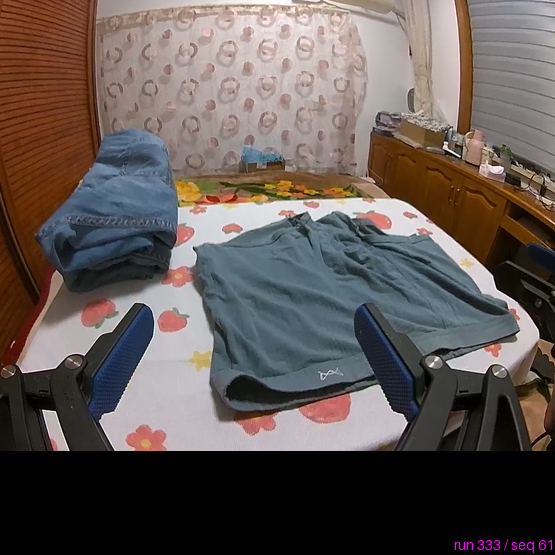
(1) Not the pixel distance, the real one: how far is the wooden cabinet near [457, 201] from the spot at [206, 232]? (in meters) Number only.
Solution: 1.52
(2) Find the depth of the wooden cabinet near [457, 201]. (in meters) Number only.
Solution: 1.33
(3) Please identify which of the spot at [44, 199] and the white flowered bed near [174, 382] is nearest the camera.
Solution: white flowered bed near [174, 382]
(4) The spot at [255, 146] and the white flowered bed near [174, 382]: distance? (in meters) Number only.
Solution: 2.08
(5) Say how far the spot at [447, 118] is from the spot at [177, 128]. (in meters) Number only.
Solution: 2.17
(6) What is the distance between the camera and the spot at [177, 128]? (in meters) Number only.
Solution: 1.92
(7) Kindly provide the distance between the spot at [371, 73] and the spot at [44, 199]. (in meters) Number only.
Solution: 2.44
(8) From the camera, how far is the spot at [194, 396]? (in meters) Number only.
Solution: 0.18
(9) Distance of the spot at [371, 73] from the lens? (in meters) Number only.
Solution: 1.97
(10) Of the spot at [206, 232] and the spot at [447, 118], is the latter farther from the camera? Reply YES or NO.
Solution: YES.
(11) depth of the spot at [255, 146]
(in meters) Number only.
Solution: 2.12
